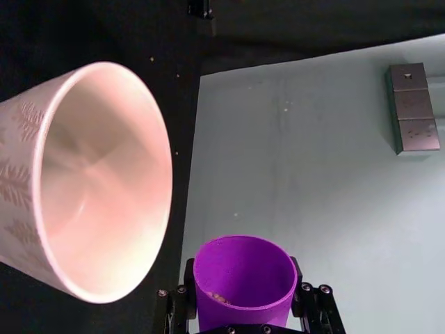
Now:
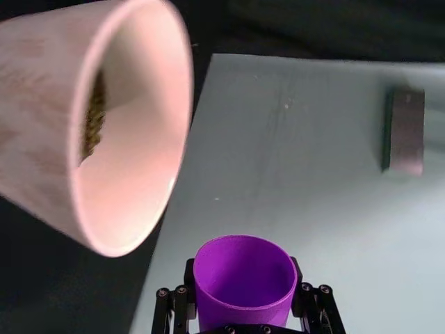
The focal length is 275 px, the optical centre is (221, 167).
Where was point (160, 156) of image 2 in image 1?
[150, 194]
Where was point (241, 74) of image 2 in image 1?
[236, 88]
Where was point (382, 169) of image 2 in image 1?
[397, 152]
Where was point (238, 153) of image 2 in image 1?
[247, 165]
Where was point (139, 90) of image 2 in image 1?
[118, 138]
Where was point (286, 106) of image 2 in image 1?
[286, 109]
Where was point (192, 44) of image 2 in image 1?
[175, 75]
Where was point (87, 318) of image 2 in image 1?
out of view
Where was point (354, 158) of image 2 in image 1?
[365, 146]
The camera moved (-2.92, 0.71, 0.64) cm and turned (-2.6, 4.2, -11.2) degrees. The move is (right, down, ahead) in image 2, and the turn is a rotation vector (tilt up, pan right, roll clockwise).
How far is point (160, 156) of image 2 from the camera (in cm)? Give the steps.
In image 1: (150, 194)
Lens distortion: small
Without the rotation = (150, 194) rotated by (2.6, -4.2, 11.2) degrees = (126, 165)
Shift in x = 126 - 160 = -34 px
Pixels from centre = 126 - 221 = -95 px
Depth = (focal length · move right - pixels from centre · move ahead) / shift = (275 · (-2.92) - (-95) · 0.64) / (-34) = (-803 - (-60.8)) / (-34) = -742.2 / (-34) = 21.8 cm
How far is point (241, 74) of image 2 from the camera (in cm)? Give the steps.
In image 1: (236, 88)
Lens distortion: small
Without the rotation = (236, 88) rotated by (2.6, -4.2, 11.2) degrees = (232, 77)
Shift in x = 232 - 241 = -9 px, too small to triangulate
Depth by eye ≈ 88.6 cm
